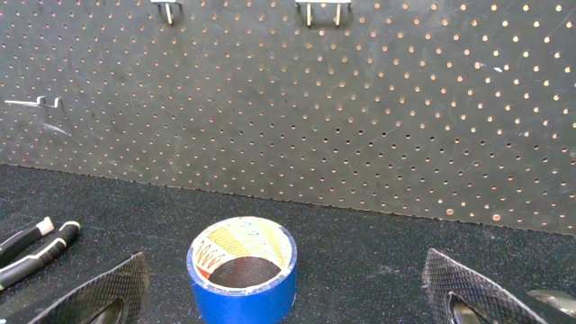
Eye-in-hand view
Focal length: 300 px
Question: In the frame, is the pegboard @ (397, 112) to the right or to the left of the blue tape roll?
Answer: Right

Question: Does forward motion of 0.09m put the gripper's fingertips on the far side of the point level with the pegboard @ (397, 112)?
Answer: No

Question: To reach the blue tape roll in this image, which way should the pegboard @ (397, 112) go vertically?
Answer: Down

